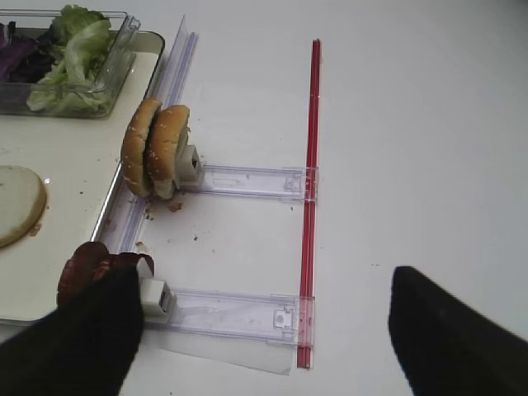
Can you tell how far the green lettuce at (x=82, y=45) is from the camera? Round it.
Approx. 45 cm.
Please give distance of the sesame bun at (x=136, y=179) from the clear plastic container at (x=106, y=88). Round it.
Approx. 17 cm.
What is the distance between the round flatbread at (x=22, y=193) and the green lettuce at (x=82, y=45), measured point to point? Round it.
Approx. 18 cm.
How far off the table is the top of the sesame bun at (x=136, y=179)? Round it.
Approx. 9 cm.
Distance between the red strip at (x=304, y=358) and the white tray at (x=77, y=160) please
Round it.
Approx. 30 cm.
